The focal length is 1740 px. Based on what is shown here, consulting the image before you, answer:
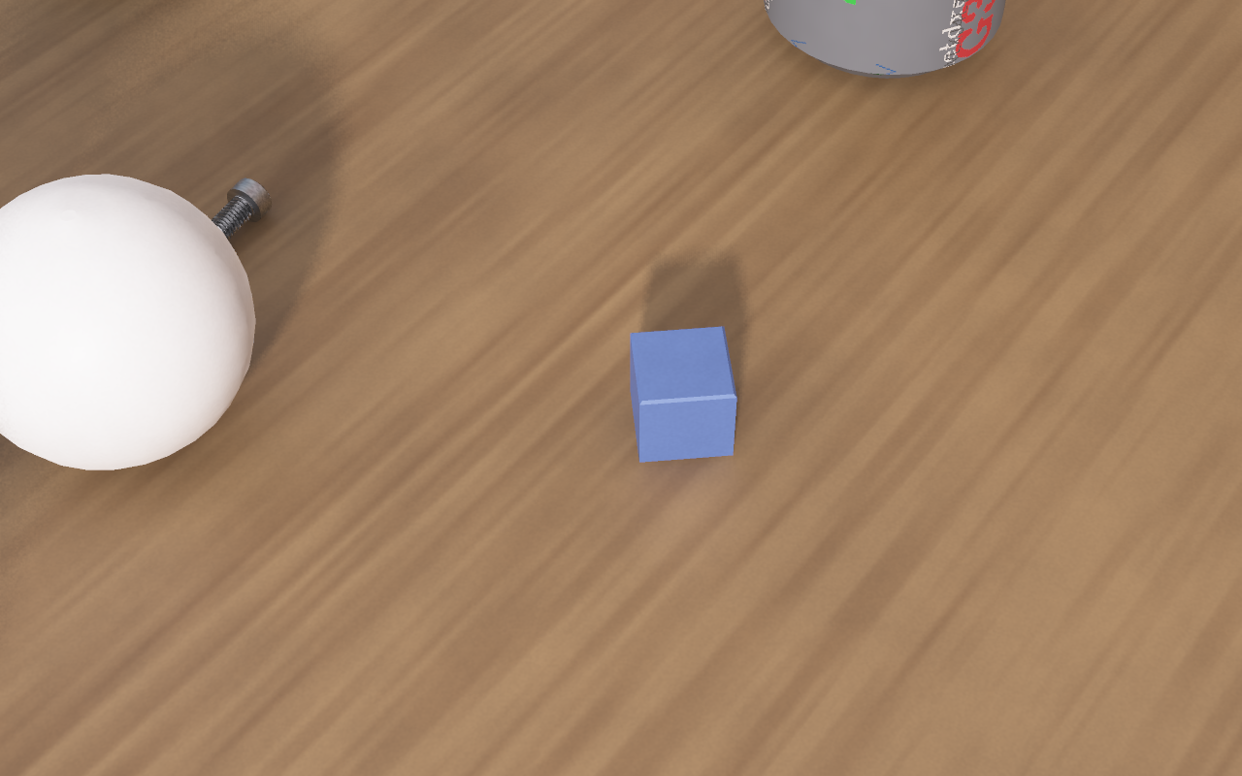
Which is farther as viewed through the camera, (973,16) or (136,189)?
(973,16)

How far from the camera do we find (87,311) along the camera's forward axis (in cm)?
30.7

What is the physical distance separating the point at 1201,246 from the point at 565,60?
0.16m

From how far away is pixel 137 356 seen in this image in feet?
1.02

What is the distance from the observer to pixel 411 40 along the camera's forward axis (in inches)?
17.17

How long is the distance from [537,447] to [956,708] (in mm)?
98

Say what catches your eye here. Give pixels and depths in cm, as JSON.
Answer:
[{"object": "cube", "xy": [682, 394], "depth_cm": 33.4}]

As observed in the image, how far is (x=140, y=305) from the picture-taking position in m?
0.31

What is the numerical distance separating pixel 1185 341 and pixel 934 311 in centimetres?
5.3

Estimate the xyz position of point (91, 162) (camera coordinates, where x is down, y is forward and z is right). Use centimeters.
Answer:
(-5.3, 40.7, -12.4)

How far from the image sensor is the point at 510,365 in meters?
0.36

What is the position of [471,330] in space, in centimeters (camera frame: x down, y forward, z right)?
(-1.2, 37.1, -3.2)

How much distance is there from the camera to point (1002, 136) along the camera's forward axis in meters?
0.41

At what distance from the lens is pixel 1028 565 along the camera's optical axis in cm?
33.1

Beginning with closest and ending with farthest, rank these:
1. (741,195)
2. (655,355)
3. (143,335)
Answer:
(143,335) < (655,355) < (741,195)

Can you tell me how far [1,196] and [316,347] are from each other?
0.09 meters

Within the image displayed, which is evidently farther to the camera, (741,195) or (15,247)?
(741,195)

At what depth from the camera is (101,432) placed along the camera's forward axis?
31.6 centimetres
